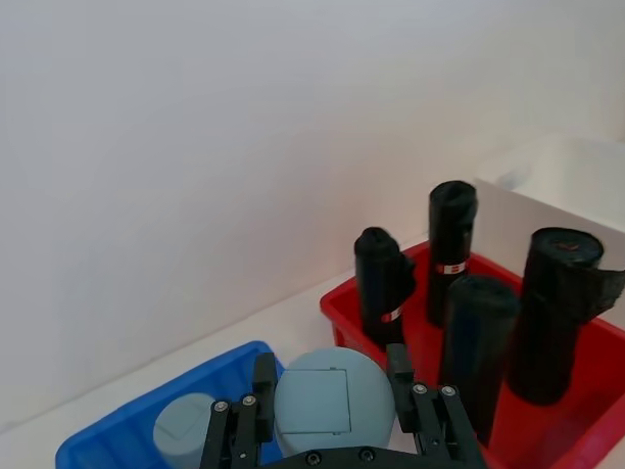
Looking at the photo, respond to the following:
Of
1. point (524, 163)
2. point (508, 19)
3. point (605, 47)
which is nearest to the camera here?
point (508, 19)

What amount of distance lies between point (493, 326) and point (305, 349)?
0.242m

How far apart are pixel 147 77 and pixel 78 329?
24.2cm

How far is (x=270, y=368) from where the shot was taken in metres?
0.172

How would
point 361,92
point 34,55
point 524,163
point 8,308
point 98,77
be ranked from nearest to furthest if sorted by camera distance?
point 34,55
point 98,77
point 8,308
point 361,92
point 524,163

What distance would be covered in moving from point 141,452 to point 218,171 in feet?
0.830

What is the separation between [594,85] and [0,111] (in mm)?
811

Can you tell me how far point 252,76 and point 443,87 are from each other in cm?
25.6

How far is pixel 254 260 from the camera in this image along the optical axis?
1.499ft

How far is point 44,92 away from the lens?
294 millimetres

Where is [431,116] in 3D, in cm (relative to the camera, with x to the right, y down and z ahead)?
(15.1, -14.9, 50.6)

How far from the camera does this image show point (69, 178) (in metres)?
0.326

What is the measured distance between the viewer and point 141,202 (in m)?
0.364

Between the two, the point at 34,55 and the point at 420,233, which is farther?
the point at 420,233

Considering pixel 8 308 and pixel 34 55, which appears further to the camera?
pixel 8 308

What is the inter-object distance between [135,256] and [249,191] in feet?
0.417

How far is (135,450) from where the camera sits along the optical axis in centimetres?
32.8

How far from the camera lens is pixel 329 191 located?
47.1cm

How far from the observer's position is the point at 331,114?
430 mm

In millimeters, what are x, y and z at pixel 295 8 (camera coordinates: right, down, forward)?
(-15, -207, 365)

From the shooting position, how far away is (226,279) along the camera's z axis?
0.447 meters

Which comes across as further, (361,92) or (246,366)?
(361,92)

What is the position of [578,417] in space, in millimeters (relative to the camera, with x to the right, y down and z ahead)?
(220, 151, 329)
